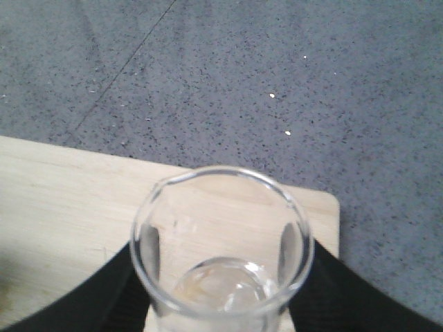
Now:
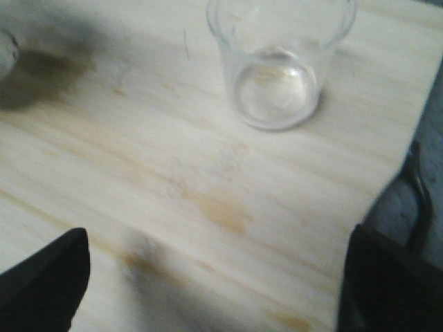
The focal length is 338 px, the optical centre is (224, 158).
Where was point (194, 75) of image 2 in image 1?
hidden
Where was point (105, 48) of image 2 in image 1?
[23, 281]
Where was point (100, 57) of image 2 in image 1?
[17, 293]
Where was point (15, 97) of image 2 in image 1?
out of view
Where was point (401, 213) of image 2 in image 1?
out of view
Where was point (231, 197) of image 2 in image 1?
out of view
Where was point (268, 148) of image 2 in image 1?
out of view
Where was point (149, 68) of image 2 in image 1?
hidden
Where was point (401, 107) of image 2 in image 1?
hidden
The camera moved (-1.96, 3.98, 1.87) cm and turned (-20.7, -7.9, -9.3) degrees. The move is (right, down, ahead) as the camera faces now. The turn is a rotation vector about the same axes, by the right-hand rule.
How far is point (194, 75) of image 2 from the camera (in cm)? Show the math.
Match in image 1: hidden, so can't triangulate
Estimated depth ~ 17.8 cm
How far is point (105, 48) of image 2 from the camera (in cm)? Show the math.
Match in image 1: (23, 281)
Lens distortion: small
Without the rotation = (23, 281) rotated by (20.7, 7.9, 9.3) degrees = (83, 124)
Parallax in y = 124 - 48 = 76 px
Pixels from centre = 124 - 158 = -34 px
Depth = (focal length * move down - pixels from centre * move ahead) / parallax = (338 * 3.98 - (-34) * 1.87) / 76 = (1345.24 - (-63.58)) / 76 = 1408.82 / 76 = 18.5 cm
